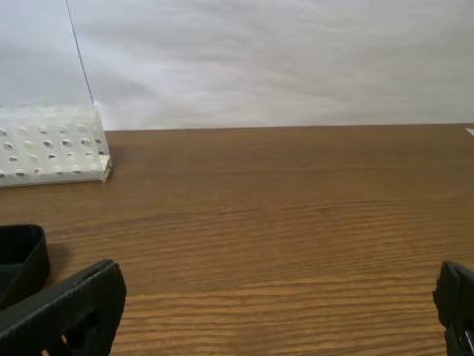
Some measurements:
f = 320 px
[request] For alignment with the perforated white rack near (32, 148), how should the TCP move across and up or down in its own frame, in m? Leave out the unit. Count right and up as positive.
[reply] -0.321, -0.084
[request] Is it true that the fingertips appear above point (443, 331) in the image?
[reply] yes
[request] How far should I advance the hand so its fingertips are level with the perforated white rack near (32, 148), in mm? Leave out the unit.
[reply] 301
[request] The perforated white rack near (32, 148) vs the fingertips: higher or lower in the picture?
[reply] higher
